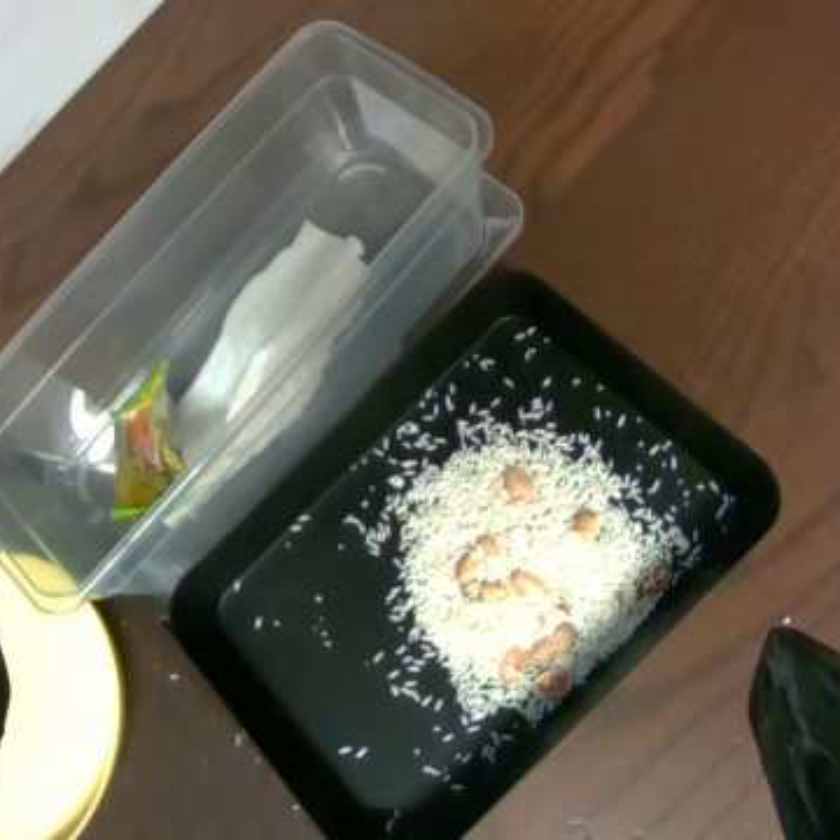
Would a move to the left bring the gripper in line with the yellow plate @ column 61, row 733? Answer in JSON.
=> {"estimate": true}
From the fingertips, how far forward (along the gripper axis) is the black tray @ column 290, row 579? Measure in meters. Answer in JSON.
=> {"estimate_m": 0.28}
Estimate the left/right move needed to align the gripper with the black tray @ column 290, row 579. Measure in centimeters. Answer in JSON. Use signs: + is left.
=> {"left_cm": 5}
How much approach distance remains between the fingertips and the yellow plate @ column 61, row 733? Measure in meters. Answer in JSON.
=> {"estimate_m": 0.25}
